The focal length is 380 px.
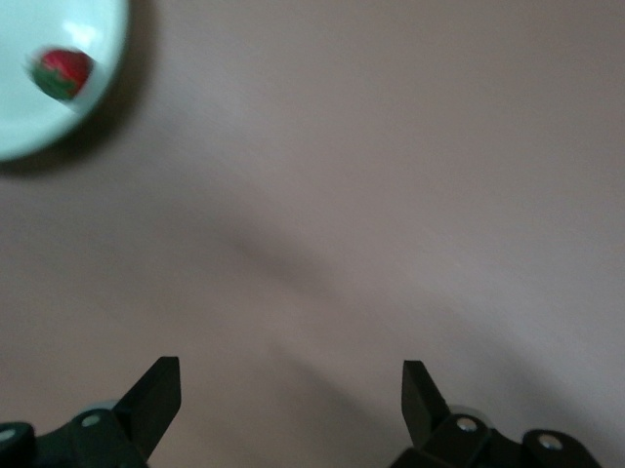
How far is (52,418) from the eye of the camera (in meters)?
0.269

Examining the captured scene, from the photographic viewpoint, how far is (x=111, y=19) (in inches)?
9.40

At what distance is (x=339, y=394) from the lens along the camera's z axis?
0.855ft

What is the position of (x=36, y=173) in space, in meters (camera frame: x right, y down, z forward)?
(-0.194, -0.045, 0.261)

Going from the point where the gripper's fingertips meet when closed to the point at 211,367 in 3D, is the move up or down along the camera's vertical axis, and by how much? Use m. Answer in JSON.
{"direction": "down", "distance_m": 0.028}

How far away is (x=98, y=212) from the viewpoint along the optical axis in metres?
0.261

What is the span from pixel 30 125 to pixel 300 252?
0.198m

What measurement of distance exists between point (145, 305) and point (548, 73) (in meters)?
0.313

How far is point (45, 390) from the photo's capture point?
10.58 inches

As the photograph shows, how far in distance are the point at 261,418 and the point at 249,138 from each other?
0.194 meters

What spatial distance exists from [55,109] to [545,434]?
309 millimetres

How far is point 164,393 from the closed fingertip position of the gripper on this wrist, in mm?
53

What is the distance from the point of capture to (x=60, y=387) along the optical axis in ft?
0.880

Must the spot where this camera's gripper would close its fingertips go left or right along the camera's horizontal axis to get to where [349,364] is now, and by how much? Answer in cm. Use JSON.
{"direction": "right", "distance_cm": 3.3}

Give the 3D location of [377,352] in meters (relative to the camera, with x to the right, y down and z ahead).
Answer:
(0.042, 0.078, 0.258)

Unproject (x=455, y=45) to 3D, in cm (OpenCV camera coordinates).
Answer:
(9.2, -12.7, 24.6)

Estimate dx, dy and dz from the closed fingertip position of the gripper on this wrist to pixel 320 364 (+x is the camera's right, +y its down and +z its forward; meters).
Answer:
(0.014, 0.025, 0.096)

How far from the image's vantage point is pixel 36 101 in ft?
0.826

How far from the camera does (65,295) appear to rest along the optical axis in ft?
0.869

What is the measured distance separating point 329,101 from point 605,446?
298 millimetres

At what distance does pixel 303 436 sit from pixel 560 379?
180mm

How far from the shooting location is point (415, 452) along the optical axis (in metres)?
0.086
